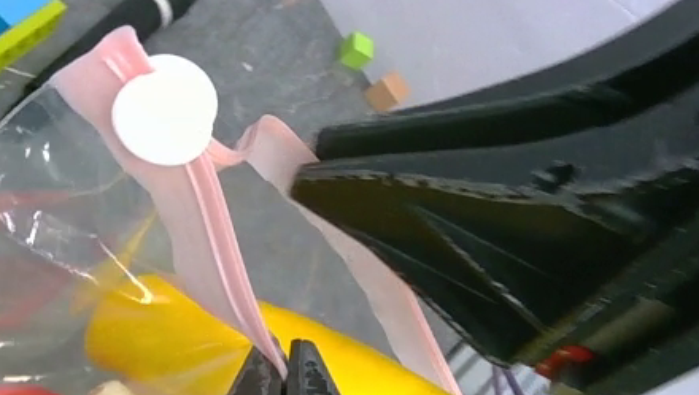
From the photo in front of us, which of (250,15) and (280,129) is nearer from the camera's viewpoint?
(280,129)

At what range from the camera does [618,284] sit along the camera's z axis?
0.149 m

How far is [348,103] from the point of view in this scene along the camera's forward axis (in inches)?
28.00

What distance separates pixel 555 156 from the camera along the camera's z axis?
0.500 ft

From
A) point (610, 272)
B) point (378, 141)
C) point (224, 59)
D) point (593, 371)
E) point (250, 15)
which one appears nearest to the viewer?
point (610, 272)

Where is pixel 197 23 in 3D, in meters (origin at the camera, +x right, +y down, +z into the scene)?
(-0.136, -0.154, 0.620)

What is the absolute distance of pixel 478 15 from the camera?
0.701 m

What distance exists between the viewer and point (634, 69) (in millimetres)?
157

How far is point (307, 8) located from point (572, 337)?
61.3 cm

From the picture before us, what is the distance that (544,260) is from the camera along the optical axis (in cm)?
16.5

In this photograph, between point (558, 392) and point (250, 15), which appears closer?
point (558, 392)

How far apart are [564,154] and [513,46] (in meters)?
0.567

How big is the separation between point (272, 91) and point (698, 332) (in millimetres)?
537

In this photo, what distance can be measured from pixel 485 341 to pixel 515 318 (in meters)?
0.011

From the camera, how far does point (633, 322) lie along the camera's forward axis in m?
0.158

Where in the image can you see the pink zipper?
[212,246]

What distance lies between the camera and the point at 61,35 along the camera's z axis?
520 mm

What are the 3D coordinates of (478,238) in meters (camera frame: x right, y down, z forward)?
(0.032, 0.011, 0.173)
